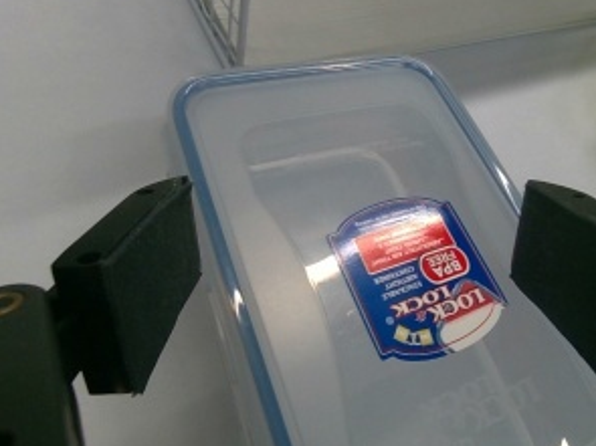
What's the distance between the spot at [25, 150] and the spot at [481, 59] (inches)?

11.7 in.

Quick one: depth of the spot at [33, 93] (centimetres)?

23.3 cm.

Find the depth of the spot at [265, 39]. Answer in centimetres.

26.6 cm.

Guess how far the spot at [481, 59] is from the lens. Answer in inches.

12.4 in.

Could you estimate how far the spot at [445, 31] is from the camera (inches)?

12.2 in.

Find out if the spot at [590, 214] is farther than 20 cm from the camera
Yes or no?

No.

